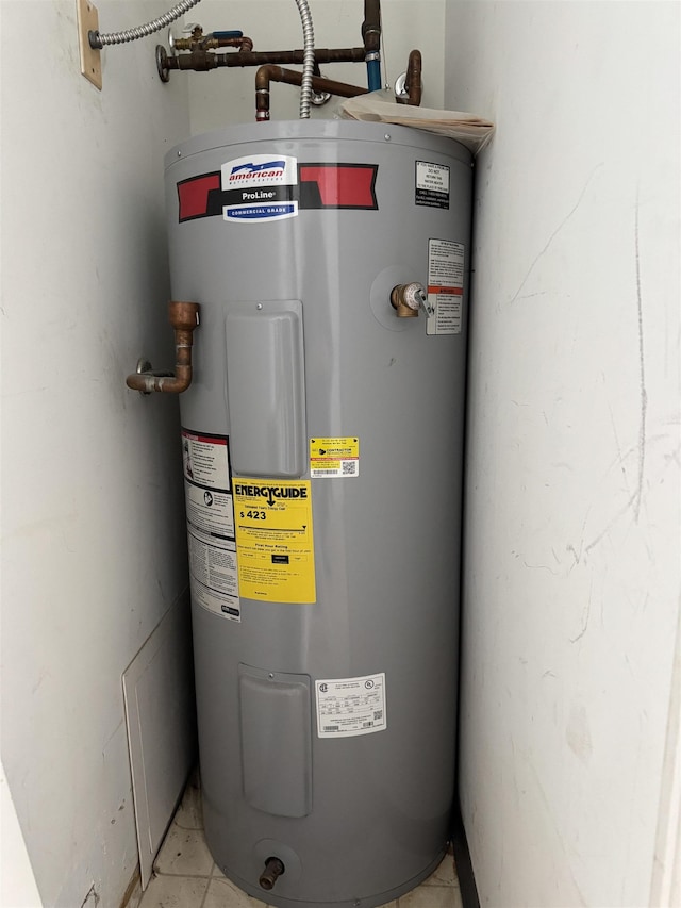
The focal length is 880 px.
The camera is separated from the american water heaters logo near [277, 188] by 4 ft.
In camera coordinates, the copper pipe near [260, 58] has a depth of 6 ft.
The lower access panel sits 5 ft from the camera.
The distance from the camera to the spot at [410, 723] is 5 ft.
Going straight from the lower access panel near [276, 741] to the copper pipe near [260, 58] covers 4 ft.
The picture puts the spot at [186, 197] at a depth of 5 ft.
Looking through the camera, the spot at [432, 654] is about 5 ft away.
